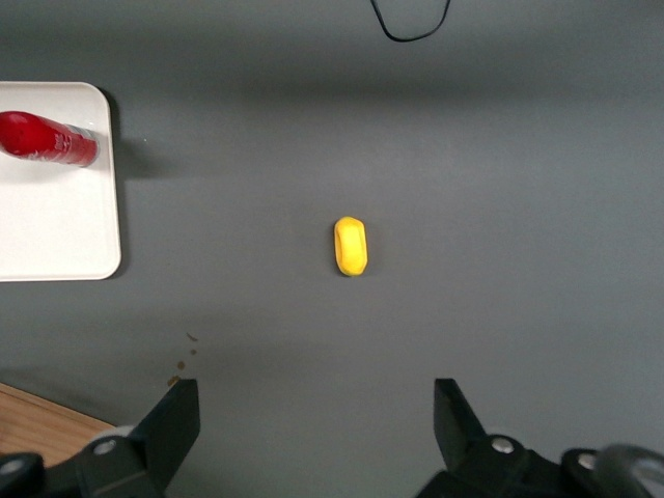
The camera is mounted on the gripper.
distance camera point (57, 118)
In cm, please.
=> 53.8cm from the camera.
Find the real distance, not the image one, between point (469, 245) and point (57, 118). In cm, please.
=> 60.5cm
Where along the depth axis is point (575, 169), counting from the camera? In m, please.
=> Point (575, 169) sits about 0.592m away.
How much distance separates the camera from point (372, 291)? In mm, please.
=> Looks like 595mm.
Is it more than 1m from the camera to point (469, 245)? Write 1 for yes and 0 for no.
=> 0
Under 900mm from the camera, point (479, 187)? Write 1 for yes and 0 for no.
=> 1
